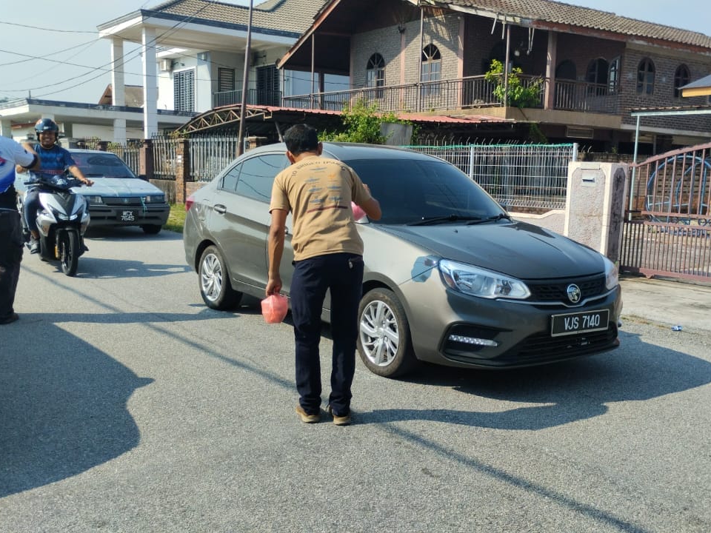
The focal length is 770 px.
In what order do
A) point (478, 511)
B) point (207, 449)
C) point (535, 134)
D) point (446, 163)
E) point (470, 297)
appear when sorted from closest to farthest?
1. point (478, 511)
2. point (207, 449)
3. point (470, 297)
4. point (446, 163)
5. point (535, 134)

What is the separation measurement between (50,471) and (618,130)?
2565cm

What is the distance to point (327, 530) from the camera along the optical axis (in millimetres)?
3293

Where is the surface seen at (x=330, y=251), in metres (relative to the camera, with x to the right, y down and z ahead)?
(-0.14, -0.09, 4.41)

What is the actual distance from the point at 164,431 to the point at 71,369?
156 cm

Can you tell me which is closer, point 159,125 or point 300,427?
point 300,427

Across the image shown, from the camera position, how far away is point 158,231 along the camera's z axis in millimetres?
14800

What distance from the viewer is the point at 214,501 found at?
3.57m

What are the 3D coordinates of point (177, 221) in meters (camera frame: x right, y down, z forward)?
(-3.87, -0.98, 17.06)

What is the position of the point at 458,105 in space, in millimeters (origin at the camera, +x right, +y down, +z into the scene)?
(3228, -5030, 23951)

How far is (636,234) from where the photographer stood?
33.4ft

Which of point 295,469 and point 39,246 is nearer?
point 295,469

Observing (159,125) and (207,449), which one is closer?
(207,449)

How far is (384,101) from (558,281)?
77.3 feet

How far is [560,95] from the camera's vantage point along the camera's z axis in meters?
23.9

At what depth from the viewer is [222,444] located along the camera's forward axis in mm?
4254

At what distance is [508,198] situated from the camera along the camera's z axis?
13.2m

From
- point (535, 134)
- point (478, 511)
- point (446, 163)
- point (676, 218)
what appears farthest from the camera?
point (535, 134)

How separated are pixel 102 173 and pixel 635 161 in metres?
9.98

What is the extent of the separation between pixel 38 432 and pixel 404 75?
24.3 m

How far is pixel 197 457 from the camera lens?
161 inches

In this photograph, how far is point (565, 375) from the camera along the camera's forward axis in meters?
5.65

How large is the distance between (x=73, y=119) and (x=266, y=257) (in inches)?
1441
